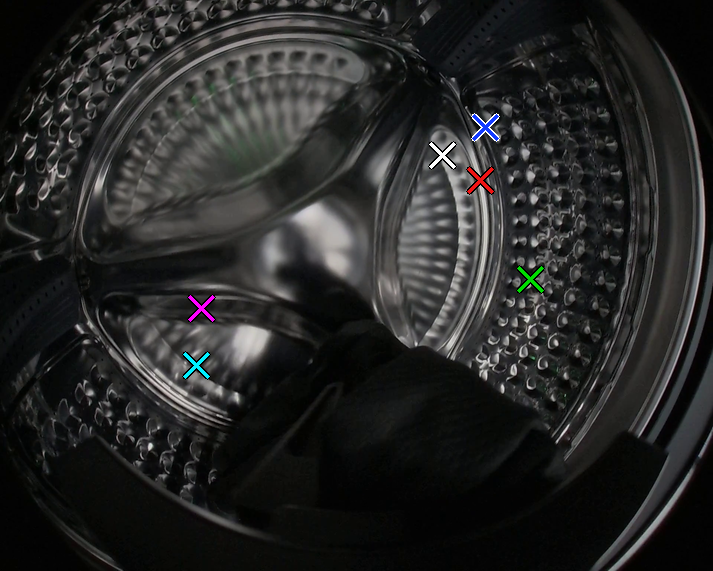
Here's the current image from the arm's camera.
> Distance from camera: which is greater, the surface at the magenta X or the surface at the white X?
The surface at the white X
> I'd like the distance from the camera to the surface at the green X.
About 0.202 metres
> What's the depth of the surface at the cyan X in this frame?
About 0.147 metres
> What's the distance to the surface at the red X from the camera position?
About 0.209 metres
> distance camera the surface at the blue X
About 0.167 metres
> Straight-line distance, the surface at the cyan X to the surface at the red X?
About 0.393 metres
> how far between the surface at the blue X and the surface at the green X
About 0.203 metres
